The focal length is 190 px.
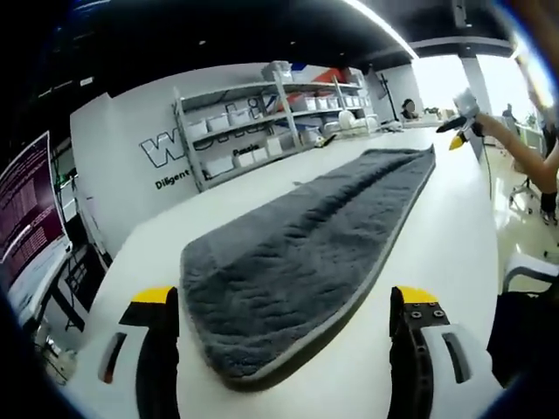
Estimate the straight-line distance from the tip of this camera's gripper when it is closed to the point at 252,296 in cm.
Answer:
6.5

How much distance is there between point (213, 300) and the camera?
0.17 metres

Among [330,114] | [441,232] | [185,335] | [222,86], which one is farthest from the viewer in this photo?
[330,114]

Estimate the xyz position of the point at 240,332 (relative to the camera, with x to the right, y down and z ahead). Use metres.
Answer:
(-0.037, 0.106, 0.131)

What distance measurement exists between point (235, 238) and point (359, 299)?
231mm

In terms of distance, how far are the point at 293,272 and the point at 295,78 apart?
3.35 metres

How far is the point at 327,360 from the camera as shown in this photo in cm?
9.3

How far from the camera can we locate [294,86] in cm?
275.8

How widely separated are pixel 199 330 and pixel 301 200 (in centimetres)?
30.7

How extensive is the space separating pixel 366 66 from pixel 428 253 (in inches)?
251.12

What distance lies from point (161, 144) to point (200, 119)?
71.2 centimetres

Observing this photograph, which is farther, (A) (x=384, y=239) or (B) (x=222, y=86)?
(B) (x=222, y=86)

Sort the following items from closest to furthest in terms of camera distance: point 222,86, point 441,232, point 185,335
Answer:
point 185,335 < point 441,232 < point 222,86

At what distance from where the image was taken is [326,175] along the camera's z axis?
1.686 ft

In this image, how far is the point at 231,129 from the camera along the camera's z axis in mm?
2140

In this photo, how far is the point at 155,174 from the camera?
2.11m

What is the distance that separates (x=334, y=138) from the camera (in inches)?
56.36

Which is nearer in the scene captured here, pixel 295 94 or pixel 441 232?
pixel 441 232

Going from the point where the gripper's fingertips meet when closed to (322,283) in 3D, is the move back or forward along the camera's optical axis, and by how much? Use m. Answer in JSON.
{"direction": "forward", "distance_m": 0.039}

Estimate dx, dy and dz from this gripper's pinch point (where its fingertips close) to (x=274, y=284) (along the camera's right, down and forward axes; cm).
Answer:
(-0.6, 2.6, 5.4)

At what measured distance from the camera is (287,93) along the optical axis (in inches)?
125.15

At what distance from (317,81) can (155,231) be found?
4585 mm

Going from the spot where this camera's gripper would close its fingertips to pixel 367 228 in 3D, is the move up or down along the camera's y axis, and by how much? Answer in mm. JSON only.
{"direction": "up", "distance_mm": 26}

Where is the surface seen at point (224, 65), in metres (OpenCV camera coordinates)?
(-1.022, -2.522, 2.394)

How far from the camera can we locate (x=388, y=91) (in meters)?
1.67

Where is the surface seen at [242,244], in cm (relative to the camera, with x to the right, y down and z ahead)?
(-6.4, 5.5, 28.0)
